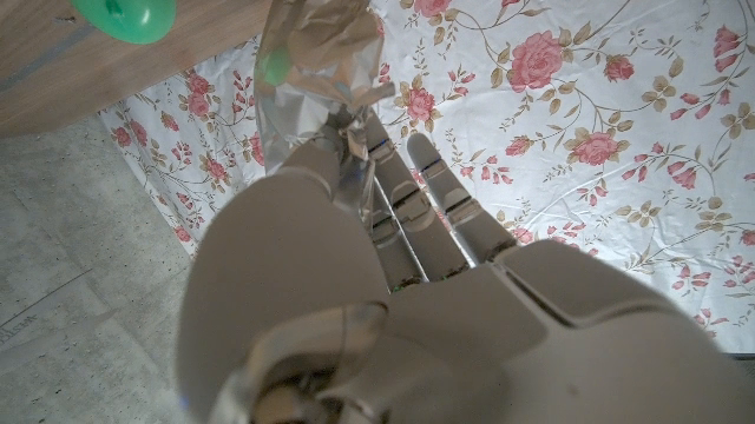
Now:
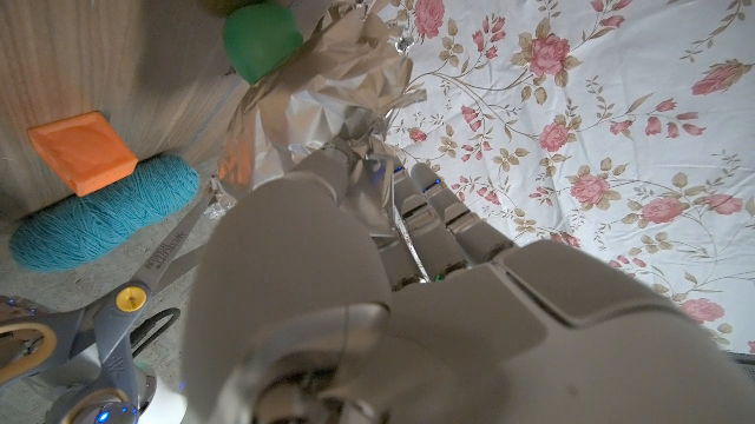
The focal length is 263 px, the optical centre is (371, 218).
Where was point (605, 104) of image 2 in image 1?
[457, 151]
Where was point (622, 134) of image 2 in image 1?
[467, 177]
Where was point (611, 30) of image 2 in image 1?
[460, 96]
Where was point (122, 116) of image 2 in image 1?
out of view
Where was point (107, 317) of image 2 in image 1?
out of view
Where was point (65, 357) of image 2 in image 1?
out of view
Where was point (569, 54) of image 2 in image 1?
[434, 107]
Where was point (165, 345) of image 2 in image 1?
out of view
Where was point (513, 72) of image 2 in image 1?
[395, 112]
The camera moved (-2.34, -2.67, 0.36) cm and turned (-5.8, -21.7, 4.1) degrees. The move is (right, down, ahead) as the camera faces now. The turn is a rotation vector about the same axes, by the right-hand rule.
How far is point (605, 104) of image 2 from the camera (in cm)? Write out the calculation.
In image 1: (457, 151)
Lens distortion: small, but non-square pixels can throw off triangulation
Depth by eye ≈ 42.1 cm
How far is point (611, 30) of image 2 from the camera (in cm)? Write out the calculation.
In image 1: (460, 96)
Lens distortion: small, but non-square pixels can throw off triangulation
Depth by eye ≈ 37.5 cm
